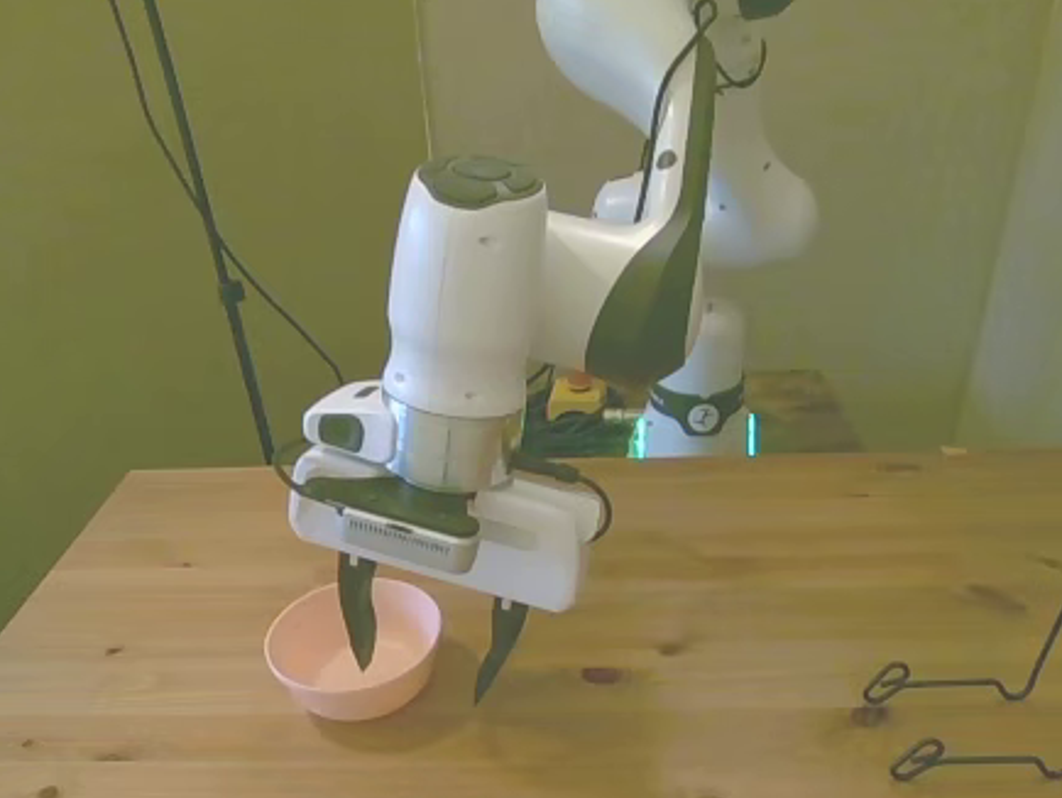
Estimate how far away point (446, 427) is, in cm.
55.6
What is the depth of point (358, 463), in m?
0.599
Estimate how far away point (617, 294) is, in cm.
58.2
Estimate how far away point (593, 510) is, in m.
0.597
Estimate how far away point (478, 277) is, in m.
0.517
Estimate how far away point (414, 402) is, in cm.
55.4
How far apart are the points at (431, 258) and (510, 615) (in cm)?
23.7
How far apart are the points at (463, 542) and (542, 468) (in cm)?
7.1
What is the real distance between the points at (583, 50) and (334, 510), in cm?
35.8
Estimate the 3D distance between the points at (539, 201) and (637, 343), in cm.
10.4
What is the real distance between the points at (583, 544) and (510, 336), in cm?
14.1
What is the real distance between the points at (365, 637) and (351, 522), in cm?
9.3
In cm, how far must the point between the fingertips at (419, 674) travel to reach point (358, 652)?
4.6
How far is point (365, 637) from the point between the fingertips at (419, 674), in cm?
4.7
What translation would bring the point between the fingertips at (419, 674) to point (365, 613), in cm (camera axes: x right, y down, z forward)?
-3.4, -4.6, -2.4
